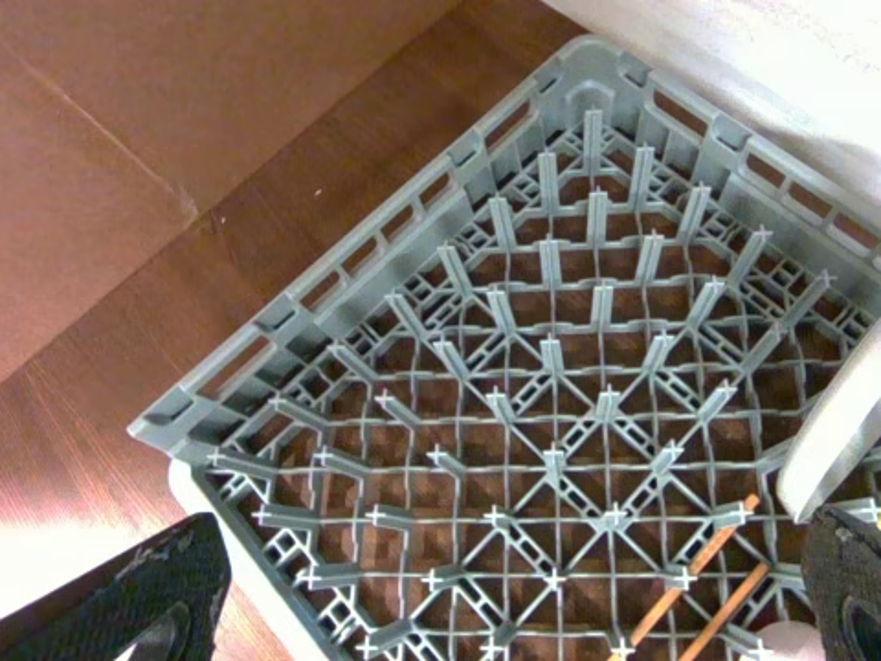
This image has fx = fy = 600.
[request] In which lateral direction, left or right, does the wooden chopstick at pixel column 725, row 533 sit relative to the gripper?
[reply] right
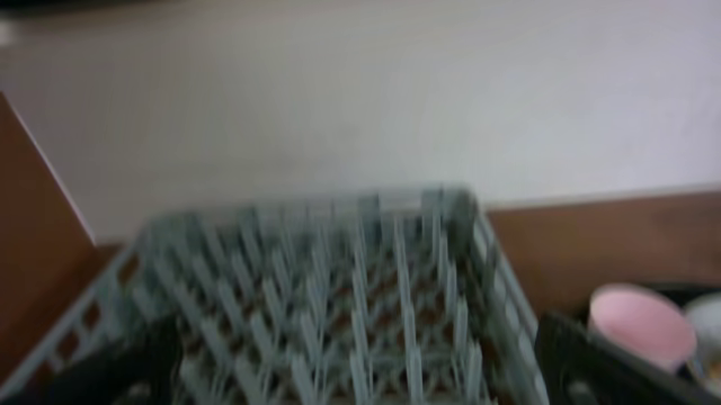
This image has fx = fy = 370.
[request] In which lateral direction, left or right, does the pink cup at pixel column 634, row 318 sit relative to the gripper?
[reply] right
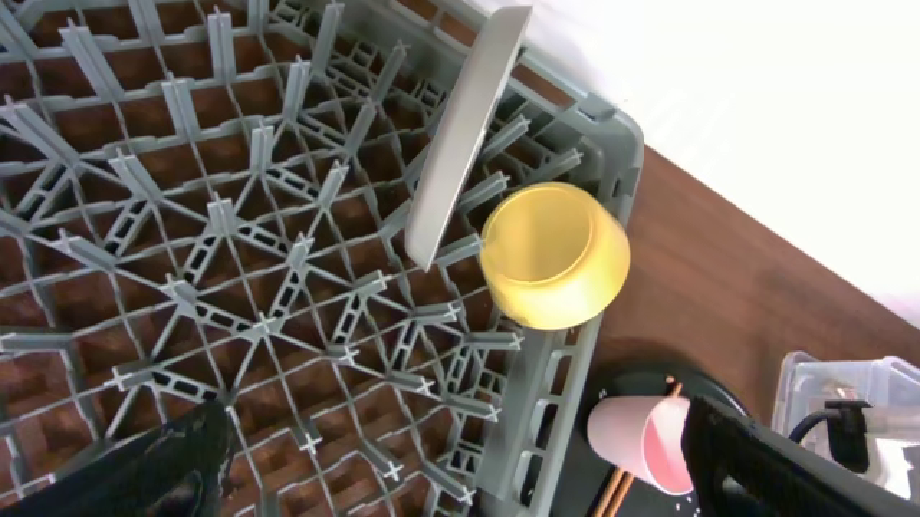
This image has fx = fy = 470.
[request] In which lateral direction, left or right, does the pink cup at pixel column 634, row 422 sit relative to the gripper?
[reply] right
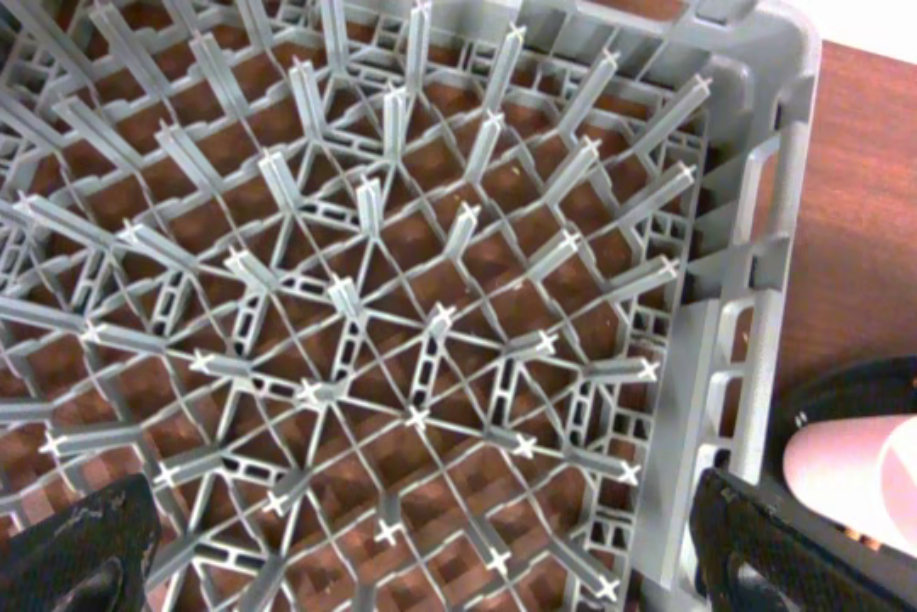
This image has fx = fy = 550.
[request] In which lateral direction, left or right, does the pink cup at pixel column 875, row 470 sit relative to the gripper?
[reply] right
